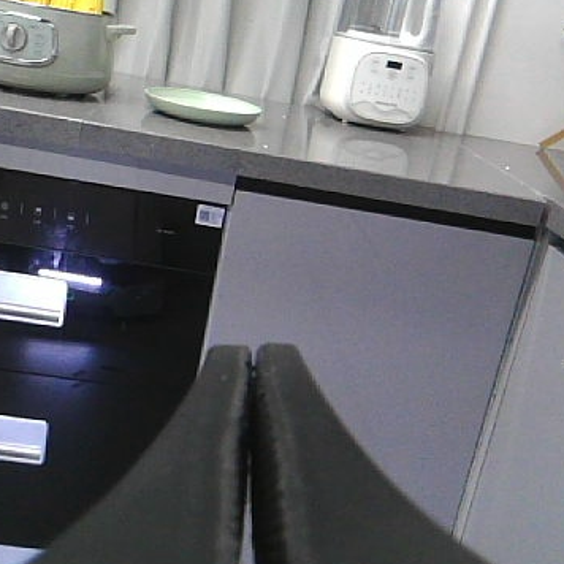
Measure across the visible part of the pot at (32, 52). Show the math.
Real size ~ 12.5 cm
Endpoints: (26, 87), (41, 5)
Size in the image = sqrt((41 - 26)**2 + (87 - 5)**2) = 83 px
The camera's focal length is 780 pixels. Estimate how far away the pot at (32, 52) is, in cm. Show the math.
Distance = focal length * real size / size in the image = 780 * 12.5 / 83 = 117.5 cm
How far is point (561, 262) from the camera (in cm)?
110.5
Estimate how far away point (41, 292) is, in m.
1.16
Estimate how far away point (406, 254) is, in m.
1.17
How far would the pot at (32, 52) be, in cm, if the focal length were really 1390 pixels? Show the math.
Distance = focal length * real size / size in the image = 1390 * 12.5 / 83 = 209.3 cm
